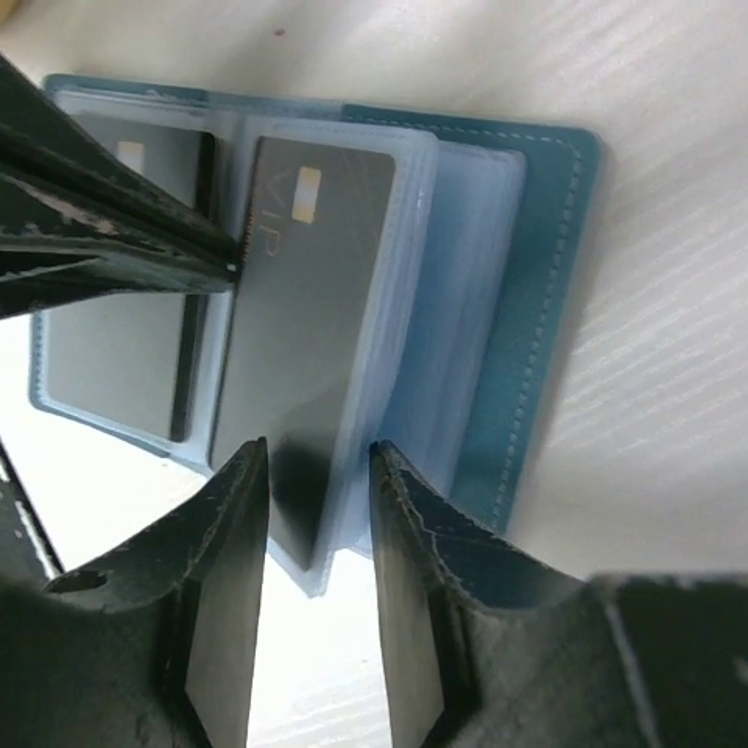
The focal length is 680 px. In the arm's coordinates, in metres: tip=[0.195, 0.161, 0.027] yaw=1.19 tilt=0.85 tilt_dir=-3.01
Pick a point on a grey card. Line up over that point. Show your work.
Grey card: pixel (122, 335)
Going straight down, the gripper lands at: (316, 452)
Gap right in the picture: about -0.073 m
Gap up in the picture: about 0.020 m
Picture right, in the arm's axes = (cos(yaw), sin(yaw)) = (cos(1.19), sin(1.19)) = (0.372, 0.928)
Picture up, in the arm's axes = (-sin(yaw), cos(yaw)) = (-0.928, 0.372)
Move = gap right * picture right + gap up * picture up = -0.073 * (0.372, 0.928) + 0.020 * (-0.928, 0.372) = (-0.046, -0.060) m
New position = tip + move = (0.195, 0.161) + (-0.046, -0.060) = (0.149, 0.101) m
Length of the move = sqrt((-0.046)^2 + (-0.060)^2) = 0.076 m
Lined up before moving (within 0.02 m)? 0.076 >= 0.02, so no
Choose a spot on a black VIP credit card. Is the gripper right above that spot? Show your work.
Black VIP credit card: pixel (320, 194)
Going straight down, the gripper lands at: (316, 452)
Gap right in the picture: about 0.000 m
Gap up in the picture: about 0.056 m
Picture right, in the arm's axes = (cos(yaw), sin(yaw)) = (cos(1.19), sin(1.19)) = (0.372, 0.928)
Picture up, in the arm's axes = (-sin(yaw), cos(yaw)) = (-0.928, 0.372)
Move = gap right * picture right + gap up * picture up = 0.000 * (0.372, 0.928) + 0.056 * (-0.928, 0.372) = (-0.052, 0.021) m
New position = tip + move = (0.195, 0.161) + (-0.052, 0.021) = (0.143, 0.182) m
Length of the move = sqrt((-0.052)^2 + 0.021^2) = 0.056 m
Lined up (within 0.02 m)? 0.056 >= 0.02, so no
